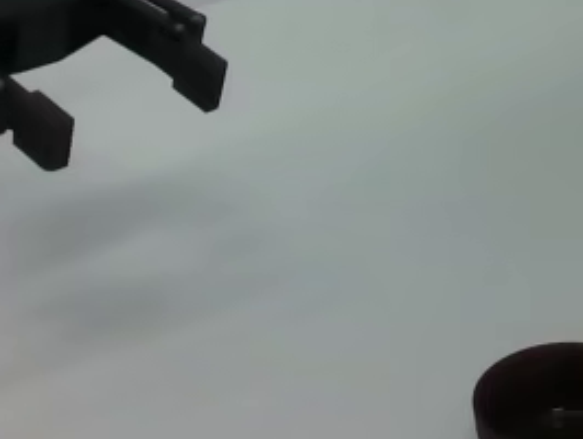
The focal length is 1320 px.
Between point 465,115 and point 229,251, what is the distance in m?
0.16

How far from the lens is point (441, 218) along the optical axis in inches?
21.72

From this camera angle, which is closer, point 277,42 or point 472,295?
point 472,295

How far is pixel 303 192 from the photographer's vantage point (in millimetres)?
598

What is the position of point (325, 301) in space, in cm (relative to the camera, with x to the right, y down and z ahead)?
(1.3, 3.1, 50.5)

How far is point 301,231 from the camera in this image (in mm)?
561

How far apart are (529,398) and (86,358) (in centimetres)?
17.4

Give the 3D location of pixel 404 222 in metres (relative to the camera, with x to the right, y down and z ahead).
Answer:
(0.047, 0.002, 0.553)

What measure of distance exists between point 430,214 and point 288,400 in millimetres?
137

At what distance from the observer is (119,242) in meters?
0.58

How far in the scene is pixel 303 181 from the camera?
0.61m

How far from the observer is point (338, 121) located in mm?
670

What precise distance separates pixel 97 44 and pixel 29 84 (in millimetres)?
66

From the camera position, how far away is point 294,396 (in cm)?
44.9

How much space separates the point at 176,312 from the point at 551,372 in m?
0.17

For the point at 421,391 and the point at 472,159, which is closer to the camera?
the point at 421,391

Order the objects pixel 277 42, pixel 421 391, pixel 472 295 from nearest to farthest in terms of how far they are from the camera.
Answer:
pixel 421 391, pixel 472 295, pixel 277 42

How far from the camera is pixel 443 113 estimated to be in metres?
0.66

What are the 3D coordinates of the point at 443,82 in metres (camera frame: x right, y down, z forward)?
(0.081, -0.073, 0.699)

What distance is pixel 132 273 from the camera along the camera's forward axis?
0.55m

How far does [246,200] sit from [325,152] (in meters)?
0.06

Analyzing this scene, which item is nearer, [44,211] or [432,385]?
[432,385]

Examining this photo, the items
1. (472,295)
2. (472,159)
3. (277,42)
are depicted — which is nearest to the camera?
(472,295)
